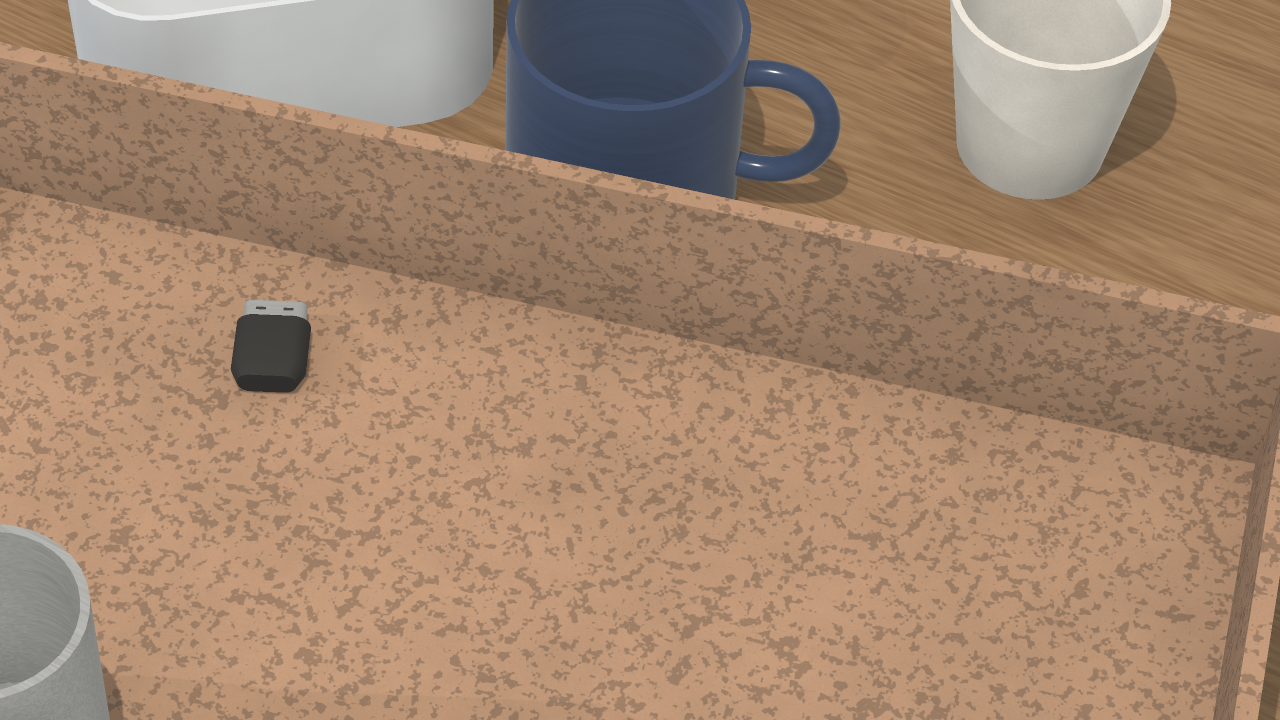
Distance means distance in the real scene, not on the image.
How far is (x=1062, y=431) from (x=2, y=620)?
384 millimetres

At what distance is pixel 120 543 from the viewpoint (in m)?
1.101

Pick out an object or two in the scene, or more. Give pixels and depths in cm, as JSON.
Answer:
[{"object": "mug", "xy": [647, 72], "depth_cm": 123.3}]

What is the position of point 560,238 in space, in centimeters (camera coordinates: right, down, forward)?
(-2.9, -4.4, 114.6)

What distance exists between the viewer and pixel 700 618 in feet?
3.579

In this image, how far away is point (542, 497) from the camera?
1121 millimetres

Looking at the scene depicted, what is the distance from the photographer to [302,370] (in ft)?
3.749

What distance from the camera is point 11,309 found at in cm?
116.6

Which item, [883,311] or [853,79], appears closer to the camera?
[883,311]

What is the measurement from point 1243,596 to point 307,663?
31.5 cm

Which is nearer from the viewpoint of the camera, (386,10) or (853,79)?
(386,10)

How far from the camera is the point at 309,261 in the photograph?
1.187 m

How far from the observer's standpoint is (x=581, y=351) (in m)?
1.164

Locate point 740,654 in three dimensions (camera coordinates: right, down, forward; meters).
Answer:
(0.034, 0.100, 1.082)

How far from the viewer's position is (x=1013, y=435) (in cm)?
114.7

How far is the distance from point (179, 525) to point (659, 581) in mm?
169

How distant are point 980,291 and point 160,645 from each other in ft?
1.013
